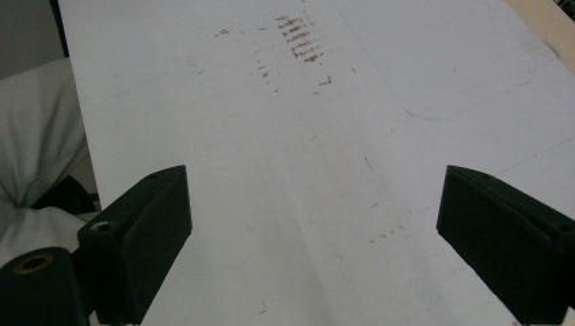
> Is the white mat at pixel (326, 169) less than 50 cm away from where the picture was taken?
yes
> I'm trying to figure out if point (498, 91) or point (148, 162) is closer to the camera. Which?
point (148, 162)
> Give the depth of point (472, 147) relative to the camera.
28.9 cm
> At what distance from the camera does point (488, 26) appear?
34.7 cm
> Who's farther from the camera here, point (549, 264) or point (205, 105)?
point (205, 105)
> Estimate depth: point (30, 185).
43.5 cm
